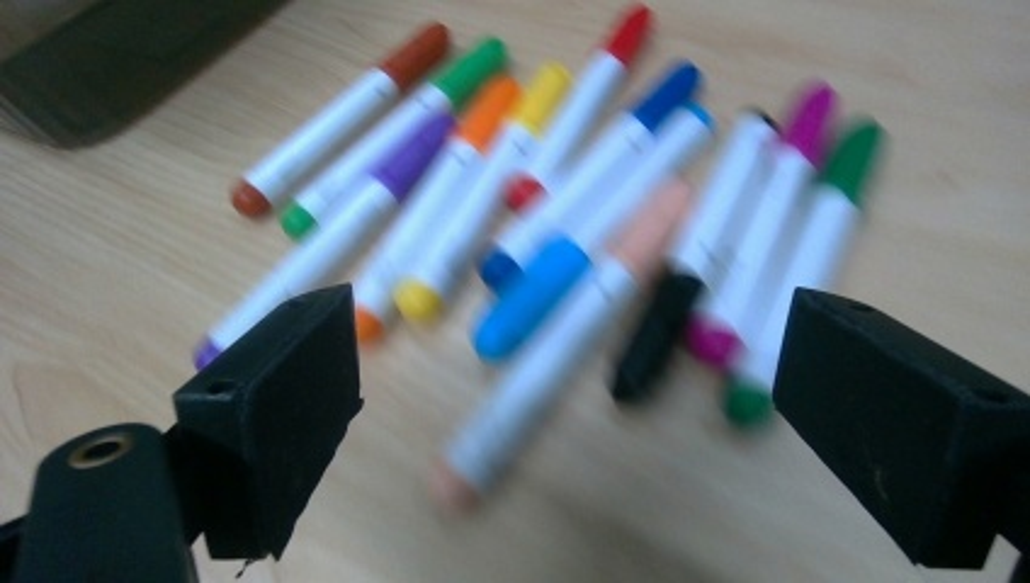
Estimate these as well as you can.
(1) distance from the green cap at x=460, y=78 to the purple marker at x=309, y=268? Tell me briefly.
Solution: Looks like 4 inches.
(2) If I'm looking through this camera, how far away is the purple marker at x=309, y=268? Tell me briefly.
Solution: I'd estimate 7 inches.
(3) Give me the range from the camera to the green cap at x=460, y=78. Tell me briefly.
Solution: 9 inches or so.
